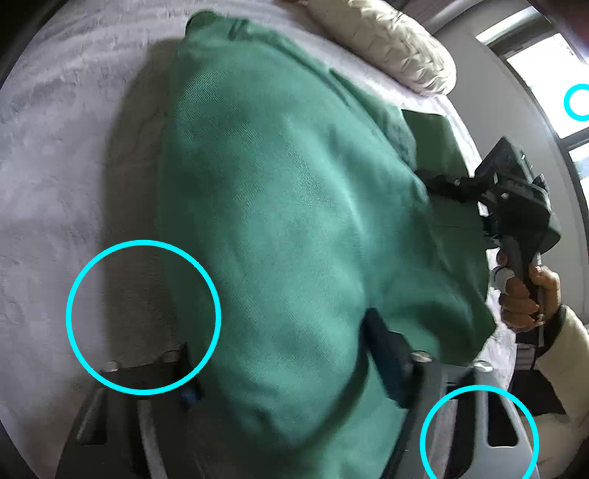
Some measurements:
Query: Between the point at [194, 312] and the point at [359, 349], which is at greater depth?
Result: The point at [359, 349]
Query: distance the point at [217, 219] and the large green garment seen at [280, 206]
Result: 2.4 centimetres
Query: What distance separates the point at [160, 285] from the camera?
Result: 10.0 centimetres
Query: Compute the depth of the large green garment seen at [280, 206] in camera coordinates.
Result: 8.5 centimetres
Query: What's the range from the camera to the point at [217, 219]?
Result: 7.7 centimetres
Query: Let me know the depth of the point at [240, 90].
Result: 8.4 centimetres
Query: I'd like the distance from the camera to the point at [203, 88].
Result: 8.0 centimetres
